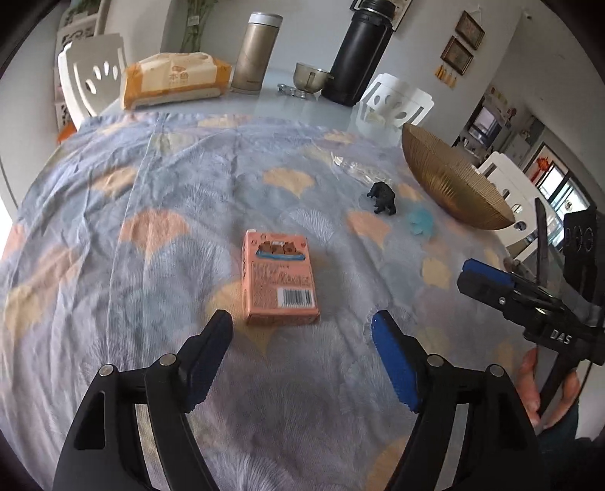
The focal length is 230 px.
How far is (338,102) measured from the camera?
567 mm

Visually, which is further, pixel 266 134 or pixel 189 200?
pixel 266 134

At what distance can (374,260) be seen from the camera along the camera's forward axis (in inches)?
7.54

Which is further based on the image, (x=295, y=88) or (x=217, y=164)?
(x=295, y=88)

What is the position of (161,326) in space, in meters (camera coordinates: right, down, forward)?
(-0.075, 0.040, 0.106)

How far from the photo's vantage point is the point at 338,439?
95 mm

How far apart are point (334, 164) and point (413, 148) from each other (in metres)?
0.128

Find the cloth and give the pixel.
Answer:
(114, 227)

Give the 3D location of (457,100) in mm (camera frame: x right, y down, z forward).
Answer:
(1062, -1020, 1035)

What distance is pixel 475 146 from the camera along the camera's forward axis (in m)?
2.984

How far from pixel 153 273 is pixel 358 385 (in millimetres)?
141

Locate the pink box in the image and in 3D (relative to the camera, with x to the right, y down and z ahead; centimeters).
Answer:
(280, 280), at (-1.1, 1.6, 13.0)

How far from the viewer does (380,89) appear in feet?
2.591

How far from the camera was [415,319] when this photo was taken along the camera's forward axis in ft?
0.542

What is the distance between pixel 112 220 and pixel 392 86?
1051mm

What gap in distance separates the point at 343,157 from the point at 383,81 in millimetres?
844

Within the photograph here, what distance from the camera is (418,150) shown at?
272mm

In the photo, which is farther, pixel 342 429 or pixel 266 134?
pixel 266 134

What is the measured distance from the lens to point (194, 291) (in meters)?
0.125
